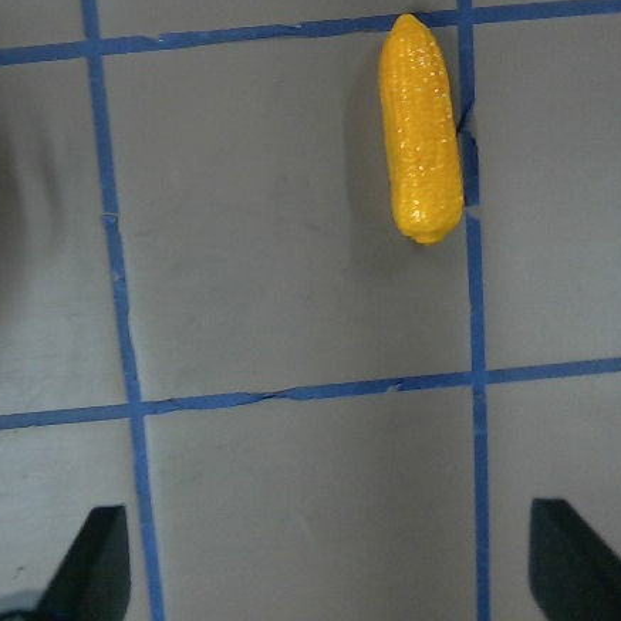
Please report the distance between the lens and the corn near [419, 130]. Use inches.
15.3
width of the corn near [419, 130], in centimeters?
4.1
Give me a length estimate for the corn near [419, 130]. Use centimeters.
13.8
